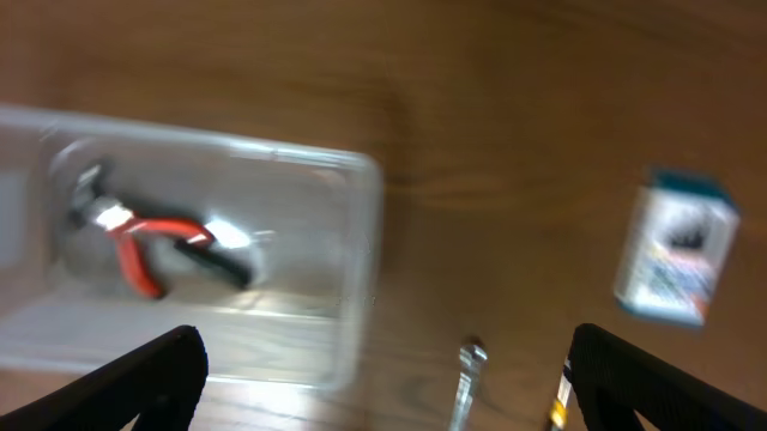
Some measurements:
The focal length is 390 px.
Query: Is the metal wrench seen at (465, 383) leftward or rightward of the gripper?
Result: right
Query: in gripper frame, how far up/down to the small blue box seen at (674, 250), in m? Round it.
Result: down by 0.12
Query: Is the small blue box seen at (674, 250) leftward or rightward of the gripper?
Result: right
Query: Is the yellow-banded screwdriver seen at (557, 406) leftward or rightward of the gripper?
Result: right
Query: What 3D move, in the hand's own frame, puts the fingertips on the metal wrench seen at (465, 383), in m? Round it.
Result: right by 0.09, then down by 0.26, then forward by 0.23
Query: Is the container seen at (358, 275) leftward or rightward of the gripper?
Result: left
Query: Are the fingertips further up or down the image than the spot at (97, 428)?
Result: up
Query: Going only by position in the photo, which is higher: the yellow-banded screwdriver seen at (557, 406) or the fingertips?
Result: the fingertips
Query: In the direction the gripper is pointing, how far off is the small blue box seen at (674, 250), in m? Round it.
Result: 0.26
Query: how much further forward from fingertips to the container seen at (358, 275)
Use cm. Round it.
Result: 26
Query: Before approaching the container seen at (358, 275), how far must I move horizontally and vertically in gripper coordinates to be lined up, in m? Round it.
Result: left by 0.02, then down by 0.15
